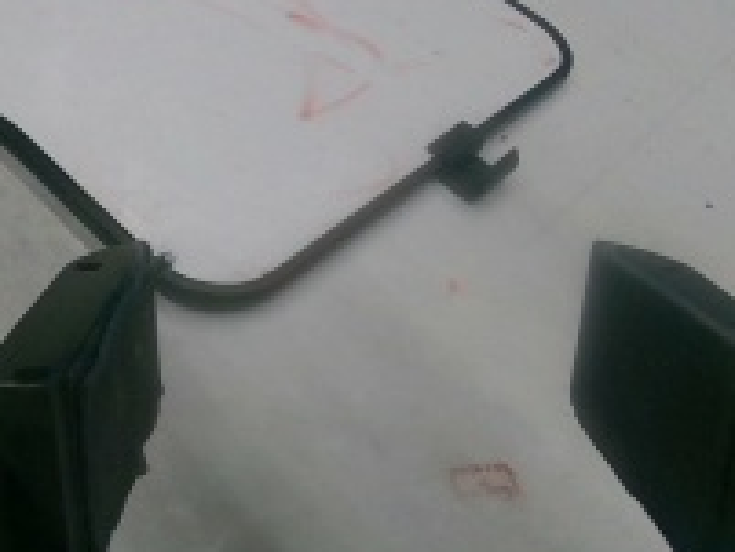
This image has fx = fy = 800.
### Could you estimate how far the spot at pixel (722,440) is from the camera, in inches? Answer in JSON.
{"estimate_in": 3.2}

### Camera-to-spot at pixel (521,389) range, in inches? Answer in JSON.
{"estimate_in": 6.7}

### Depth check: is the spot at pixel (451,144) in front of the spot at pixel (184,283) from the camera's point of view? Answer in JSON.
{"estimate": false}

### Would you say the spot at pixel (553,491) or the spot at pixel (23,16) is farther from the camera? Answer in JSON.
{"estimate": "spot at pixel (23,16)"}

